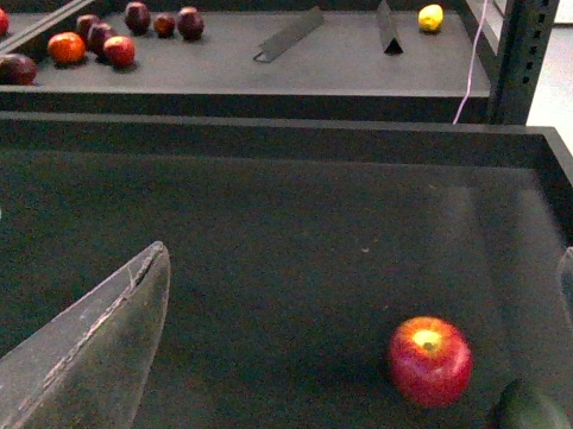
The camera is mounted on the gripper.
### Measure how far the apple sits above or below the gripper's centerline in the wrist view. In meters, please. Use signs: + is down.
0.320

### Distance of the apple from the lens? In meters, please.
0.444

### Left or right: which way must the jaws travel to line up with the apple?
right

